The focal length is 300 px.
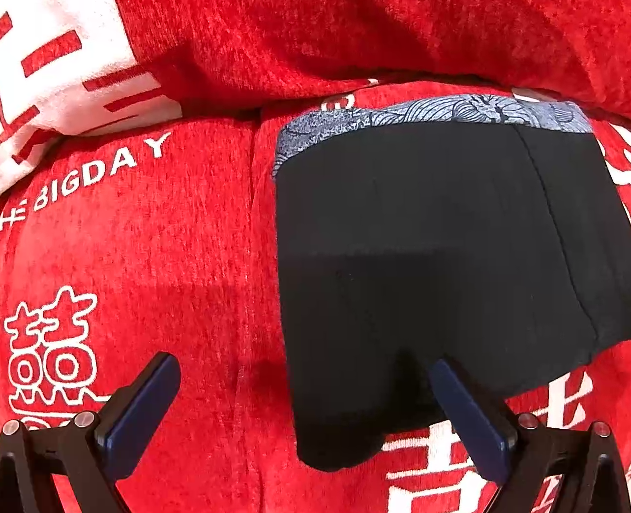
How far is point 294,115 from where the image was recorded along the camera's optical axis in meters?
0.262

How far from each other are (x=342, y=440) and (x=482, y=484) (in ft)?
0.499

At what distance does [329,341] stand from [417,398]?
50 mm

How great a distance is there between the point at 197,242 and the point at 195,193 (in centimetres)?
4.6

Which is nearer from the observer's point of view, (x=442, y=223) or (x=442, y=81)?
(x=442, y=223)

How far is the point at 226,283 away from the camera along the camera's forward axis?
0.765 ft

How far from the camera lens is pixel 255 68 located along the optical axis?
201 mm

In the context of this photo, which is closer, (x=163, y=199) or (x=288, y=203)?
(x=288, y=203)

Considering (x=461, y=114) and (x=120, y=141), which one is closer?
(x=461, y=114)

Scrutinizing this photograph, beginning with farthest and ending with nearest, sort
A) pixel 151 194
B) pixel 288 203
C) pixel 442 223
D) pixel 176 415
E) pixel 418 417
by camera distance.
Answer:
pixel 151 194, pixel 176 415, pixel 288 203, pixel 442 223, pixel 418 417

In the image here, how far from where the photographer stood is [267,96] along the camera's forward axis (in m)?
0.228

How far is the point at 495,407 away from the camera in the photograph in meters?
0.070

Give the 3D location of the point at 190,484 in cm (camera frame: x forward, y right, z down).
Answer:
(18.2, -10.2, 18.7)

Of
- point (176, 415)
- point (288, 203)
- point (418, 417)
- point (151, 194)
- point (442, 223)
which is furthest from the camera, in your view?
point (151, 194)

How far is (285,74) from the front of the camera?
0.226 m

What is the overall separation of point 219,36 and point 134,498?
39.2 cm

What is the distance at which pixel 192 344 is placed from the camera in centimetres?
21.4

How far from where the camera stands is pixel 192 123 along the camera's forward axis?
256mm

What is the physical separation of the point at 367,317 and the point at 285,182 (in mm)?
92

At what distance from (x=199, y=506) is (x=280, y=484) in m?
0.081

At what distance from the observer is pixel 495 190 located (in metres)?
0.148

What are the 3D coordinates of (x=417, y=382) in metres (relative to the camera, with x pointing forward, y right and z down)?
(0.123, 0.046, 0.056)

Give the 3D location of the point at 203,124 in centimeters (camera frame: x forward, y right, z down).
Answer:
(25.8, -10.6, -12.7)
